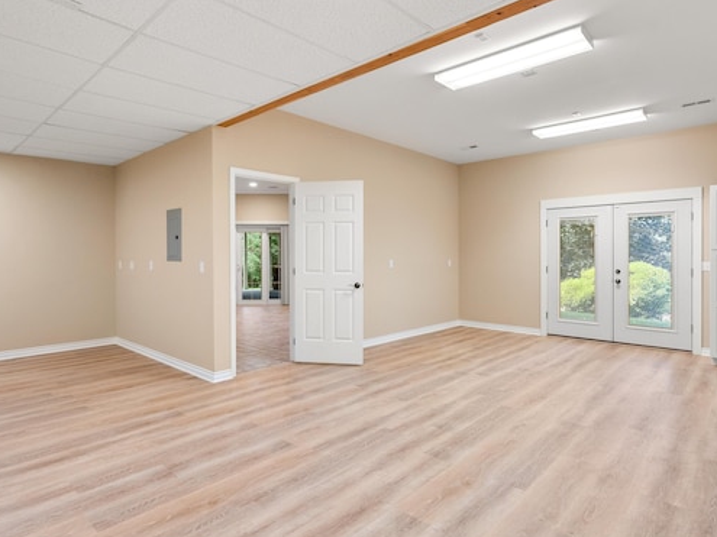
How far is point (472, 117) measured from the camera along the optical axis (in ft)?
16.6

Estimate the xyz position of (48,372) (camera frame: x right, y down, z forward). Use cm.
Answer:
(-358, 120, 481)

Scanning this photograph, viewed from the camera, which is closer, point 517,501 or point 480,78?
point 517,501

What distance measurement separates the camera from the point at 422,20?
244 cm

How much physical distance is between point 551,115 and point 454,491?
4.38 m

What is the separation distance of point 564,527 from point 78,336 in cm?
649

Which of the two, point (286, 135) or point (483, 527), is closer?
point (483, 527)

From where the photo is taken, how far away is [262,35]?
2.56m

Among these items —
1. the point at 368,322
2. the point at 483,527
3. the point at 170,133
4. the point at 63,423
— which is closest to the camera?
the point at 483,527

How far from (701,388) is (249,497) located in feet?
14.4

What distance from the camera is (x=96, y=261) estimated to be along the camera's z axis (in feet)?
20.6

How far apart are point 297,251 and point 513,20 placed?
10.6 feet

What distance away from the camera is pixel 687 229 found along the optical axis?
221 inches

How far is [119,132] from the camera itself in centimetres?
453

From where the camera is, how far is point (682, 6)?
9.22ft

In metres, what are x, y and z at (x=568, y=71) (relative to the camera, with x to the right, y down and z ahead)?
(1.89, -1.78, 3.80)

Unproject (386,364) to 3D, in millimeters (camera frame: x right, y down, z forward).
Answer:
(329, 1152, 5113)

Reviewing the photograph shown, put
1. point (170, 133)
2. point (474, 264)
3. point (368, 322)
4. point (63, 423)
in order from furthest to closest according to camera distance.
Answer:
point (474, 264)
point (368, 322)
point (170, 133)
point (63, 423)

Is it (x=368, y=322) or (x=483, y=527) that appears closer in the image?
(x=483, y=527)

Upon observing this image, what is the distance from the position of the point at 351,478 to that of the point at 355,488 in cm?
11

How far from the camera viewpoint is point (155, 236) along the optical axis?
543 centimetres

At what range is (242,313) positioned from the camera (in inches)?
383

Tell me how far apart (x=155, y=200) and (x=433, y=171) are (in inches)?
172
